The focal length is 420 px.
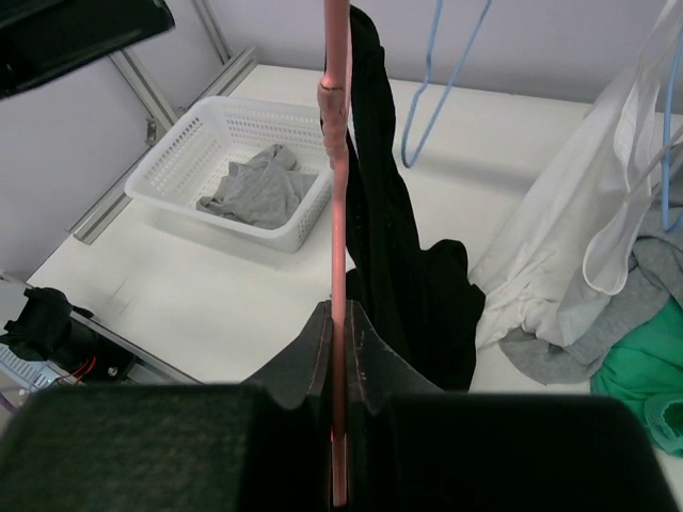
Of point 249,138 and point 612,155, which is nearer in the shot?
point 612,155

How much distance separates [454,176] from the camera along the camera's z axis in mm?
702

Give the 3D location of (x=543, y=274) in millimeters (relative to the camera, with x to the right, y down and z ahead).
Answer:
(257, 17, 531)

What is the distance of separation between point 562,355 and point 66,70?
522 millimetres

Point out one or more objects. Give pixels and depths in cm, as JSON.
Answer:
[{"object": "grey garment", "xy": [256, 187], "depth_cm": 67.2}]

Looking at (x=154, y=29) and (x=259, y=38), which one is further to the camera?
(x=259, y=38)

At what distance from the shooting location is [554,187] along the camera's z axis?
49.5 centimetres

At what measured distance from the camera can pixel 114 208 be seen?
83.0 cm

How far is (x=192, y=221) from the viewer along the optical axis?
77.2cm

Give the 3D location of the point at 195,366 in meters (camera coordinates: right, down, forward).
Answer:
(-0.214, 0.153, 0.604)

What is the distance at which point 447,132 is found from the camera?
76.3cm

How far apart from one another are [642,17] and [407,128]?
0.387 metres

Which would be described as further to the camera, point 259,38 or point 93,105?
point 259,38

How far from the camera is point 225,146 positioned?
0.847 m

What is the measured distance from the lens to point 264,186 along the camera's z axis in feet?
2.218

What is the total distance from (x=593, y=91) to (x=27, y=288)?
3.117 ft

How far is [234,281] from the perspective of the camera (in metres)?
0.676

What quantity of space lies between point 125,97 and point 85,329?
53.7 cm
